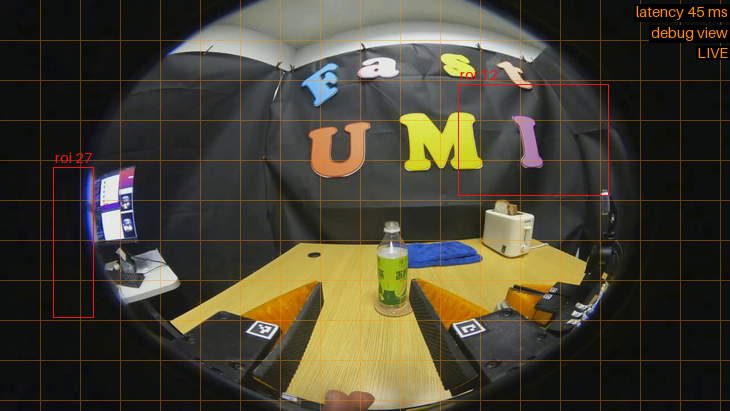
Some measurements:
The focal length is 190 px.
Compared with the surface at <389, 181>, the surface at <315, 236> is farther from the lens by 12.8 cm.
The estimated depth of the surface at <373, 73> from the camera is 65.7 cm.
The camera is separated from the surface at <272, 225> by 83.5 cm.
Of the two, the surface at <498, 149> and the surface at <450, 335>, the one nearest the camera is the surface at <450, 335>.
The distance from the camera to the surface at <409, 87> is 62.4 cm.
